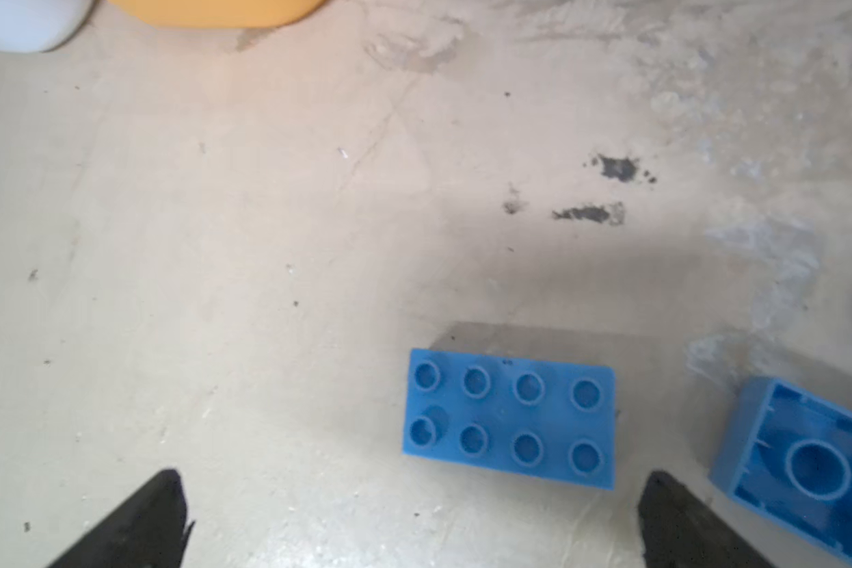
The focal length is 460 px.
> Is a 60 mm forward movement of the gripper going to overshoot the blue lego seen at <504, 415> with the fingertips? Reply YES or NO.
YES
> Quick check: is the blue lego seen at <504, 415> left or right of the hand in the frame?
right
